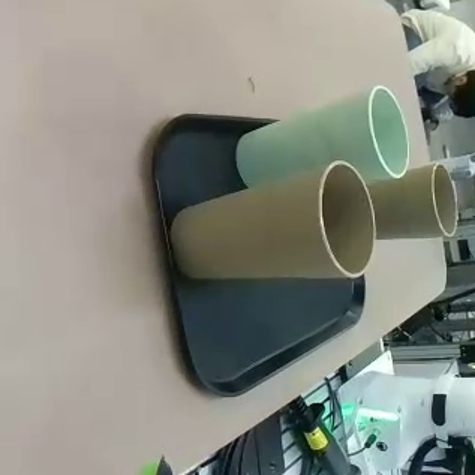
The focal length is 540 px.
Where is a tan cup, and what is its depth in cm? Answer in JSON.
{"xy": [307, 224], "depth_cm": 36.8}
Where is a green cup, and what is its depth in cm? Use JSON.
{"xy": [360, 132], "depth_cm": 45.6}
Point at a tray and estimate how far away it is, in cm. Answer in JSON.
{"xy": [243, 328], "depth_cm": 53.0}
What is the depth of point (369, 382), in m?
0.997
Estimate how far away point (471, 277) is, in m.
2.385
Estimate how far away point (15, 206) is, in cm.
33.8
